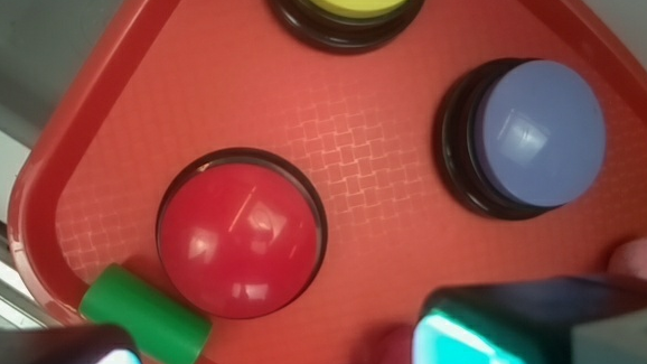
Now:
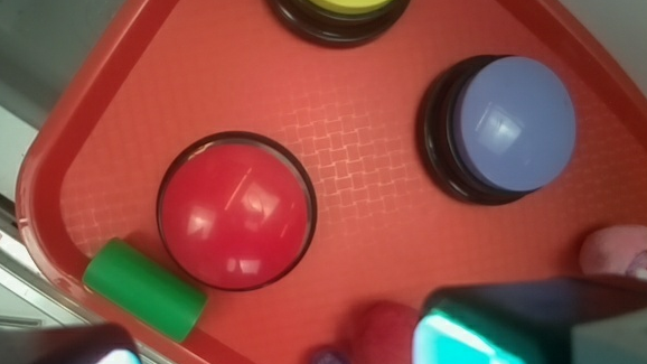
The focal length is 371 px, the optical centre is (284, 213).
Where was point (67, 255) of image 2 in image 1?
[64, 282]
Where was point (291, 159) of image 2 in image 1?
[298, 176]
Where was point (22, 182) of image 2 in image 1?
[14, 204]
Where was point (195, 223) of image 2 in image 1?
[196, 246]
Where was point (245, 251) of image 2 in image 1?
[251, 275]
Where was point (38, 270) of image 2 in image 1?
[32, 297]
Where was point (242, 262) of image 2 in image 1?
[248, 287]
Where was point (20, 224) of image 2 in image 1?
[14, 249]
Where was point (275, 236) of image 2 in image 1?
[283, 263]
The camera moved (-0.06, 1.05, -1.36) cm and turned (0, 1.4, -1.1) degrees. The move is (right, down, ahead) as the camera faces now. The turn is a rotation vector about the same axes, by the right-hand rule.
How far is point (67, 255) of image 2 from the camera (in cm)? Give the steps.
In image 1: (64, 282)
Lens distortion: too large to triangulate
Depth by eye ≈ 19.6 cm
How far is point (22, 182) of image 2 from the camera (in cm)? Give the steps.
In image 1: (14, 204)
Lens distortion: too large to triangulate
Depth by eye ≈ 18.2 cm
